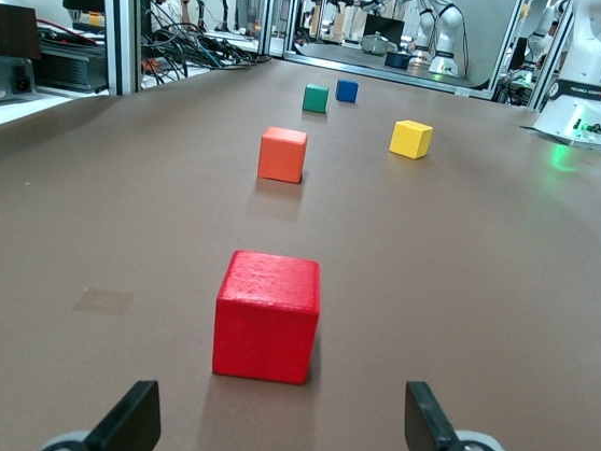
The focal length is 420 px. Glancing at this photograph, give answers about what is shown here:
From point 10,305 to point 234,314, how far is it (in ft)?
0.45

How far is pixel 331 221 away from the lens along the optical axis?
1.353 feet

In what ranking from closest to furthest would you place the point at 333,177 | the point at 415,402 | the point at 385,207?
the point at 415,402, the point at 385,207, the point at 333,177

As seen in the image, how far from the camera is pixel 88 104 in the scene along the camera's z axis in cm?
64.2

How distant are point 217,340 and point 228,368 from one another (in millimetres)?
18

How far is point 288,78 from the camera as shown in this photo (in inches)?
52.63

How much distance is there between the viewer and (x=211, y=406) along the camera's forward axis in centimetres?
19.8

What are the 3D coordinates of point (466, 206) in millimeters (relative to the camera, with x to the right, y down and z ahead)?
(209, -24, 518)

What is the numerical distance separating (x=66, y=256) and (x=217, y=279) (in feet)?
0.34

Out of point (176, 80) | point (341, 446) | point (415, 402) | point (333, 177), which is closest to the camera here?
point (415, 402)

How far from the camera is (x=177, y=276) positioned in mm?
289

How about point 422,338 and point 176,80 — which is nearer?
point 422,338

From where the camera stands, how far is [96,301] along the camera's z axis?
0.25 meters

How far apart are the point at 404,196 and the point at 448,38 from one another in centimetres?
279.4

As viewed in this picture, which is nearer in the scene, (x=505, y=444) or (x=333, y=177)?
(x=505, y=444)

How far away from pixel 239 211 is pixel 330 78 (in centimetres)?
126.0

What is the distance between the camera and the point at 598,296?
14.08 inches

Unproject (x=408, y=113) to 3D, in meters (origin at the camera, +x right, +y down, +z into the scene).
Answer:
(0.286, -0.295, 1.099)

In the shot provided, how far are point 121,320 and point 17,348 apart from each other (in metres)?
0.05

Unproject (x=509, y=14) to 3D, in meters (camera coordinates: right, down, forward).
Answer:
(1.155, -1.163, 2.278)

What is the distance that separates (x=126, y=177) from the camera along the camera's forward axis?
42.8 cm

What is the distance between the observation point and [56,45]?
2.605 ft

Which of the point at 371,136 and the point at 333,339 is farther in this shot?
the point at 371,136
